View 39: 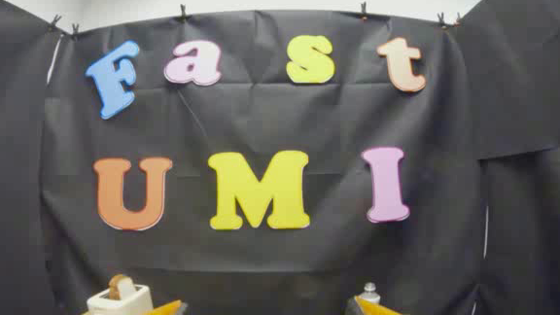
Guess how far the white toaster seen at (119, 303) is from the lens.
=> 25 inches
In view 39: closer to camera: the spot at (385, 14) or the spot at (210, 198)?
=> The spot at (210, 198)
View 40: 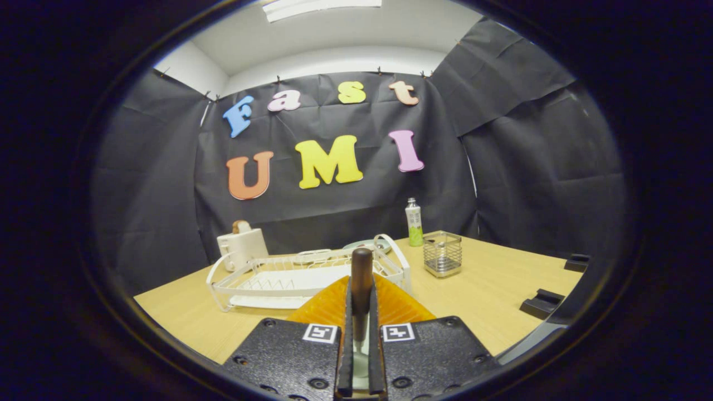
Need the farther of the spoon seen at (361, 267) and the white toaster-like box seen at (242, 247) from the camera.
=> The white toaster-like box
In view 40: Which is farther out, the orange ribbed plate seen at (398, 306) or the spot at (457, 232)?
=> The spot at (457, 232)
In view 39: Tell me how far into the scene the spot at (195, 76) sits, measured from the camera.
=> 44 inches
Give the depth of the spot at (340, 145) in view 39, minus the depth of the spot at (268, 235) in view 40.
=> 10 inches
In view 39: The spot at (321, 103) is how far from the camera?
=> 44 inches
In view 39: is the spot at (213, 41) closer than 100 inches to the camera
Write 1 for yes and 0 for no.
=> 1
